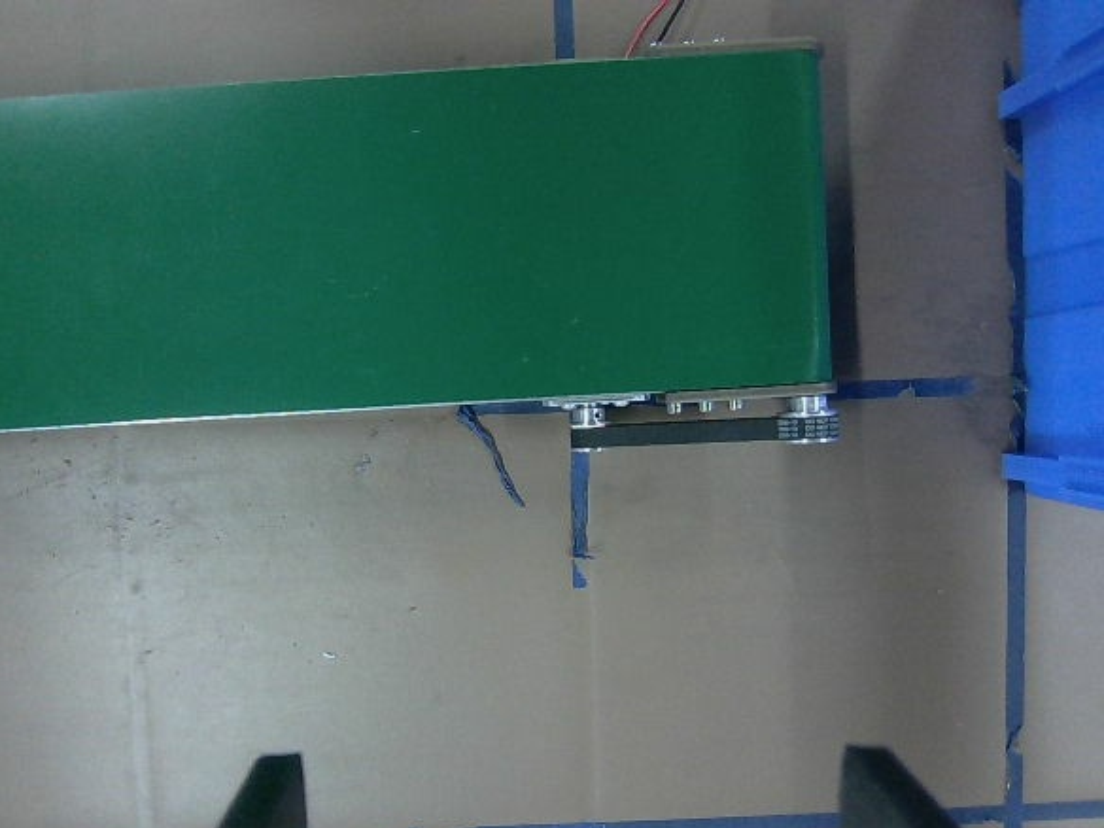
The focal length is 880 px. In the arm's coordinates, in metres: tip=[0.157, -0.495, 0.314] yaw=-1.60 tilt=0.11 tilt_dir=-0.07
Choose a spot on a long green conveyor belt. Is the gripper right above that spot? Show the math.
Long green conveyor belt: at (560, 227)
Spot straight below the gripper: (525, 560)
Gap right in the image ≈ 0.018 m
Gap up in the image ≈ 0.161 m
Image right, in the arm's axes = (cos(yaw), sin(yaw)) = (cos(-1.60), sin(-1.60)) = (-0.029, -1.000)
Image up, in the arm's axes = (-sin(yaw), cos(yaw)) = (1.000, -0.029)
Move = gap right · image right + gap up · image up = 0.018 · (-0.029, -1.000) + 0.161 · (1.000, -0.029) = (0.160, -0.023) m
Goal = tip + move = (0.157, -0.495) + (0.160, -0.023) = (0.317, -0.518) m
Length of the move = √(0.160² + (-0.023)²) = 0.162 m
Lined up (within 0.02 m)? 0.162 ≥ 0.02, so no
